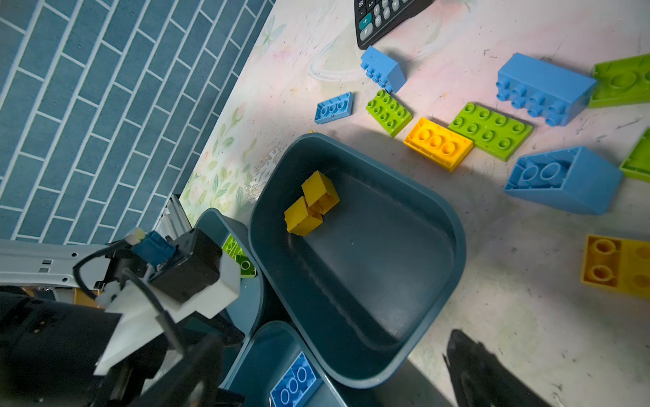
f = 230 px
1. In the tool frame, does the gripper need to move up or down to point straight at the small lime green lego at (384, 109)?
Up.
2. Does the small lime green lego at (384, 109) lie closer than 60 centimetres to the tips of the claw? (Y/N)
Y.
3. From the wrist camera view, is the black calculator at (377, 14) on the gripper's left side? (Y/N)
N.
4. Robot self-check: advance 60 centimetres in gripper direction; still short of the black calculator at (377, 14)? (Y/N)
N.
